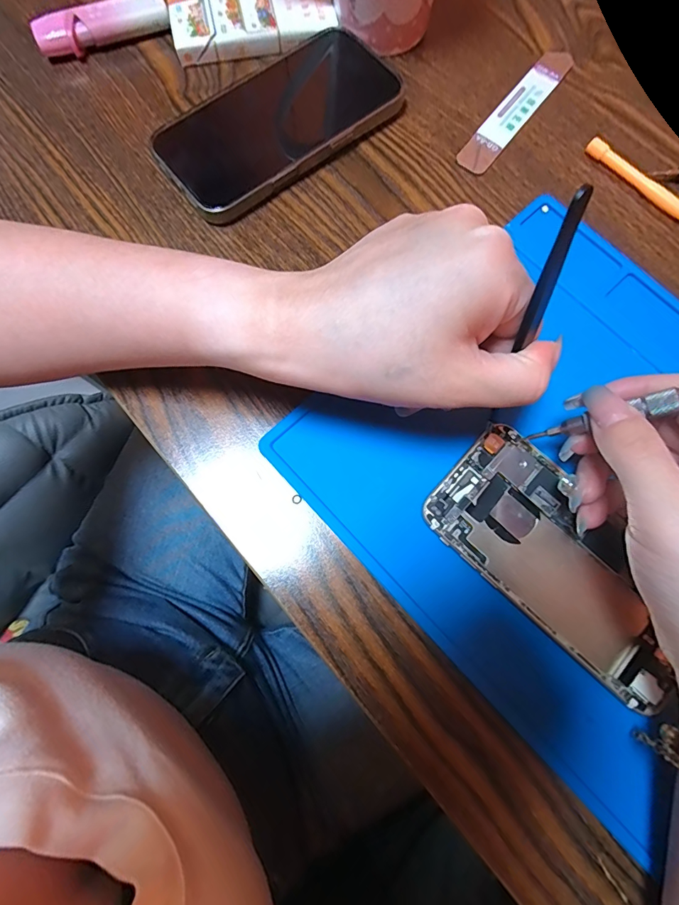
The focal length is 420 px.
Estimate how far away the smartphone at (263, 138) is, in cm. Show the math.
Opposite edges: (178, 187), (379, 58)
Actual span across the line of sight ≈ 14.7 cm
Span in pixels = √((379 - 178)² + (187 - 58)²) = 239 px
Depth = focal length · actual span / span in pixels = 420 · 14.7 / 239 = 25.8 cm
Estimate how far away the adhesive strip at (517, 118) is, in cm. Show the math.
Opposite edges: (563, 52), (465, 169)
Actual span across the line of sight ≈ 9.8 cm
Span in pixels = √((563 - 465)² + (169 - 52)²) = 153 px
Depth = focal length · actual span / span in pixels = 420 · 9.8 / 153 = 26.9 cm
